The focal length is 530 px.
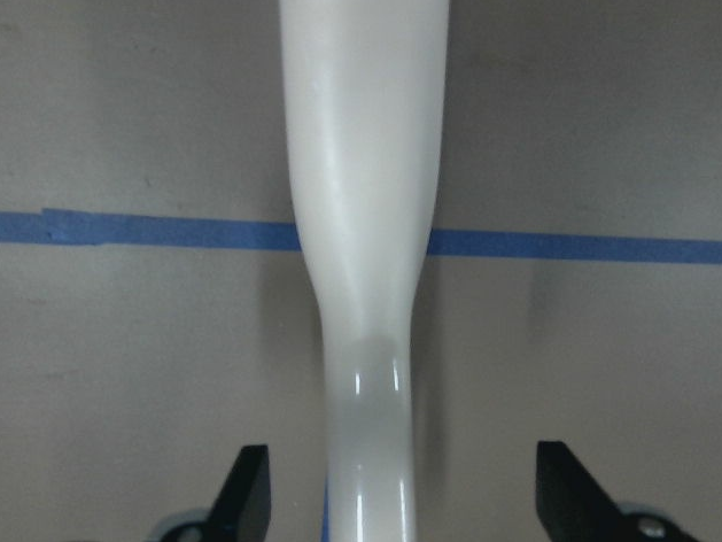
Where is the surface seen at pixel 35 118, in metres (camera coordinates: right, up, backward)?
(-0.098, 0.046, -0.159)

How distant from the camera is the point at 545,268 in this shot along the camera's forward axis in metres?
0.21

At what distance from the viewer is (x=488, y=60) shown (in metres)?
0.18

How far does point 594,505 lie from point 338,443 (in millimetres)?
64

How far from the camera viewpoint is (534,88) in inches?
7.23

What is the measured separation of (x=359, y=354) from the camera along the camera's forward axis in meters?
0.13

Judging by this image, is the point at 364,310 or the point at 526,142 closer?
the point at 364,310

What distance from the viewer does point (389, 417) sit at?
0.14m

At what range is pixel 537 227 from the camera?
200 millimetres

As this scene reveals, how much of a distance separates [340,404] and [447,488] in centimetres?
11.5

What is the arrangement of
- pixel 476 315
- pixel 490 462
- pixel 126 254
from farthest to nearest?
pixel 490 462 > pixel 476 315 > pixel 126 254

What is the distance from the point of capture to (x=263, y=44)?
0.537ft

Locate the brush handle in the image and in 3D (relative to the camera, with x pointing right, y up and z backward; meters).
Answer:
(364, 226), at (0.001, 0.010, -0.124)

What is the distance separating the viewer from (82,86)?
159 millimetres

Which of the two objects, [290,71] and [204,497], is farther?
[204,497]

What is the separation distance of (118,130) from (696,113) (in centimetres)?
20.5

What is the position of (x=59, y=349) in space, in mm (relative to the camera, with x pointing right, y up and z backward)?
(-103, -27, -182)
